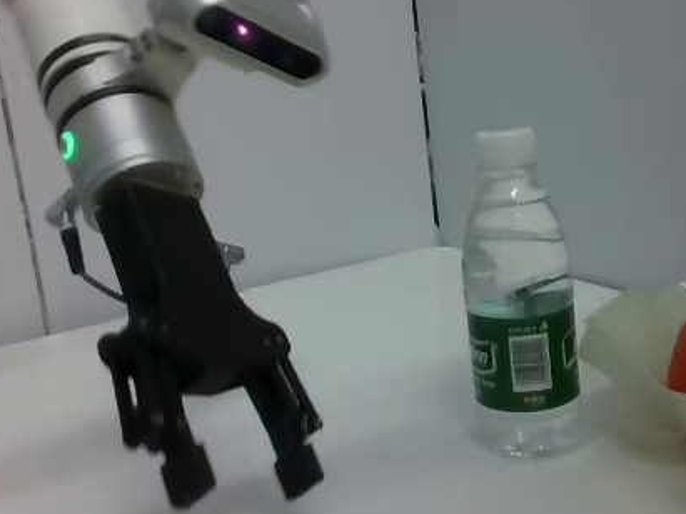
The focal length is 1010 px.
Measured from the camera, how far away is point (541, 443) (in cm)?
54.6

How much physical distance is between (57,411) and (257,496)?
232 millimetres

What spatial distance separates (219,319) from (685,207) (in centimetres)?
44.8

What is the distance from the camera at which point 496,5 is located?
91.3 cm

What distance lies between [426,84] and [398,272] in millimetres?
205

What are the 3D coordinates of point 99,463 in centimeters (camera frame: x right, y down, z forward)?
(-14.6, 12.4, 62.9)

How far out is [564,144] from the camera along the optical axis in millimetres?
871

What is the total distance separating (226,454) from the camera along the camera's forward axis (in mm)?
615

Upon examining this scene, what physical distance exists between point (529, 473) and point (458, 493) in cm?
4.2

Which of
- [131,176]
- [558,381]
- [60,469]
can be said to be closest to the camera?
[131,176]

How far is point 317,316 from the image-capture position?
88.2 centimetres

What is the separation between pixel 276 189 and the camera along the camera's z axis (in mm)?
1013

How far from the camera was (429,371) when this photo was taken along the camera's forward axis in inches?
27.94

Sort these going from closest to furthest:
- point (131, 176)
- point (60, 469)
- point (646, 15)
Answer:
point (131, 176) → point (60, 469) → point (646, 15)

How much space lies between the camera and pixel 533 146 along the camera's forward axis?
528mm

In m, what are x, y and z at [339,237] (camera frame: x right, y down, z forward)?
(-0.004, -0.020, 1.049)

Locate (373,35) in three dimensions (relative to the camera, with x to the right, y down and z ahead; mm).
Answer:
(30, -225, 1022)

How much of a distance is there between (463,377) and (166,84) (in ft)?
0.989

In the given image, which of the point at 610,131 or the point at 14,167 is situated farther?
the point at 14,167

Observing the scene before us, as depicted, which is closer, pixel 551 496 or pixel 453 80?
pixel 551 496

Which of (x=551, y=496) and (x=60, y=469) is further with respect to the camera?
(x=60, y=469)

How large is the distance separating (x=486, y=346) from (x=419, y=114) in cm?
55.5

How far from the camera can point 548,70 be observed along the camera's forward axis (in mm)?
868
